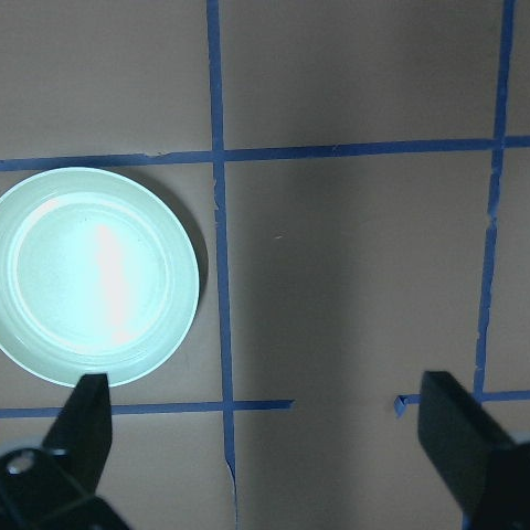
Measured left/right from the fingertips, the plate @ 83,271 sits 14.6 cm to the left.
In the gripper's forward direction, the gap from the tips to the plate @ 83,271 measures 29.8 cm.
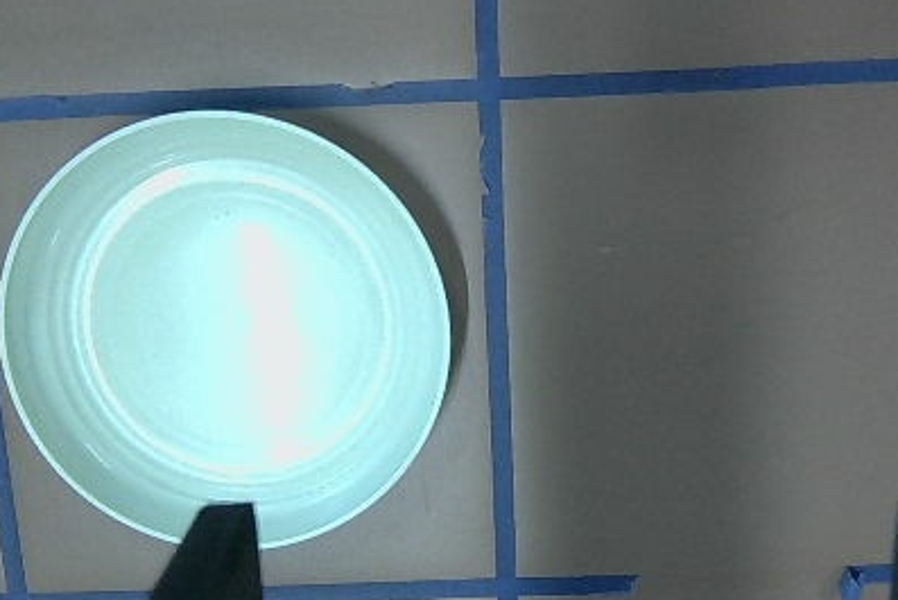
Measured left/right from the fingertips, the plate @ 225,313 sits 14.1 cm to the left.
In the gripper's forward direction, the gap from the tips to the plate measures 31.2 cm.
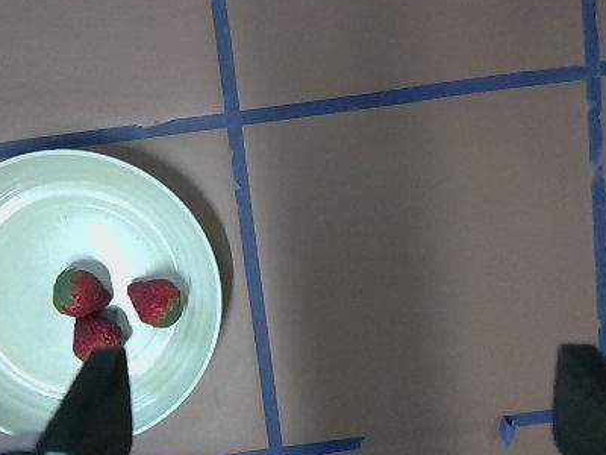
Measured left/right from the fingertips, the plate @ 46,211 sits 17.8 cm to the left.
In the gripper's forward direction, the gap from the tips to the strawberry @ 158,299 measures 27.9 cm.
